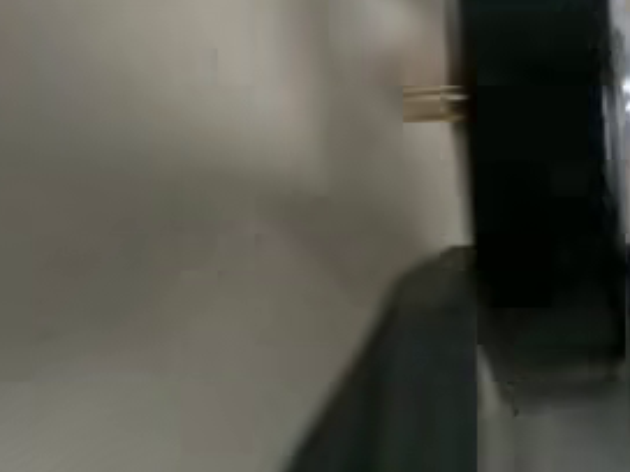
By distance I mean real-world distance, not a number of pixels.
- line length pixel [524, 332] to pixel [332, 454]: 0.03 metres.
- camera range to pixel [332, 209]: 0.12 metres.
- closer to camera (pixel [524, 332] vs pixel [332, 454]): Pixel [332, 454].
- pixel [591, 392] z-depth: 0.10 metres.
